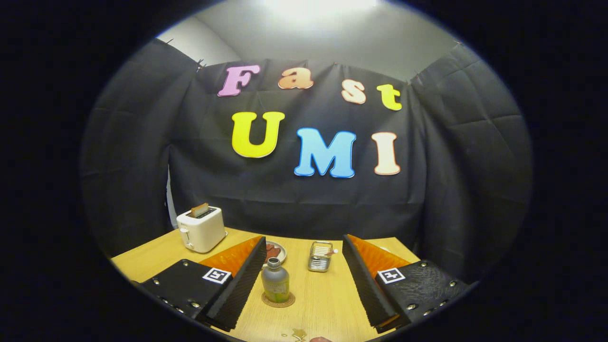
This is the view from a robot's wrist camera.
* **the plate seen at (284, 254) depth from viewpoint:** 50.3cm
* **camera-to-small metal rack seen at (321, 257) distance:** 42.0cm
* **point (207, 251) depth estimate:** 45.0cm
* **depth to the toaster seen at (201, 230):** 44.5cm
* **point (374, 173) camera distance:** 76.7cm
